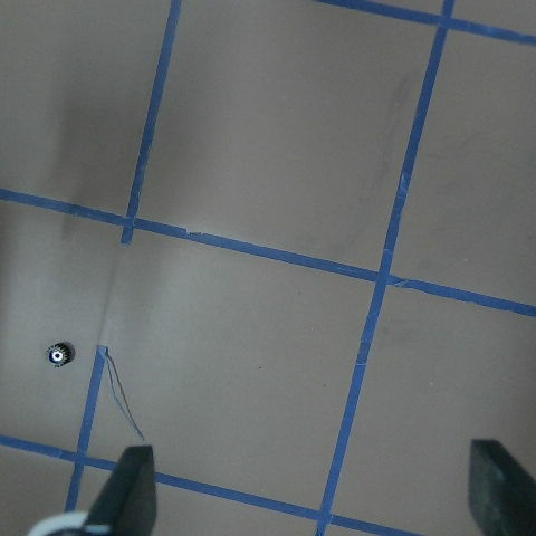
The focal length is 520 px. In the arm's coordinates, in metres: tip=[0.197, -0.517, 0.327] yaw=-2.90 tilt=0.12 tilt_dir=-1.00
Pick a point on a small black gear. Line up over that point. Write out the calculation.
Small black gear: at (60, 352)
Going straight down, the gripper lands at: (298, 329)
Error right in the image ~ -0.230 m
Error up in the image ~ -0.019 m
Image right, in the arm's axes = (cos(yaw), sin(yaw)) = (cos(-2.90), sin(-2.90)) = (-0.971, -0.239)
Image up, in the arm's axes = (-sin(yaw), cos(yaw)) = (0.239, -0.971)
Move = error right * image right + error up * image up = -0.230 * (-0.971, -0.239) + (-0.019) * (0.239, -0.971) = (0.219, 0.073) m
Goal = tip + move = (0.197, -0.517) + (0.219, 0.073) = (0.416, -0.444) m
Distance to move = sqrt(0.219**2 + 0.073**2) = 0.231 m
Lined up before moving (within 0.02 m)? 0.231 >= 0.02, so no
